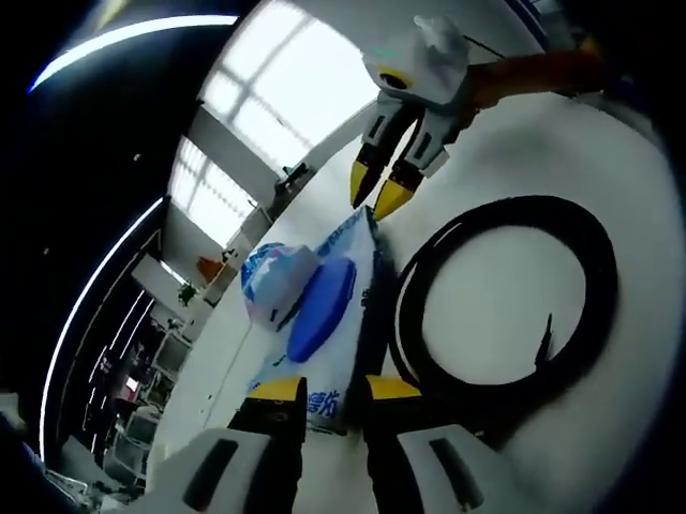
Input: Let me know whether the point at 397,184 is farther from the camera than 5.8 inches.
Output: Yes
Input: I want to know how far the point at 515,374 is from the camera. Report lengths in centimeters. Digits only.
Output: 6.9
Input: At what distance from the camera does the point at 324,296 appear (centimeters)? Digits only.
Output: 19.4
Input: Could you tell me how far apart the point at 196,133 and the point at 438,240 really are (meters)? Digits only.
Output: 3.441
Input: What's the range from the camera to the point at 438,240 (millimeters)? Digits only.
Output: 151
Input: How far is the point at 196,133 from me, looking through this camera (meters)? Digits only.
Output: 2.207
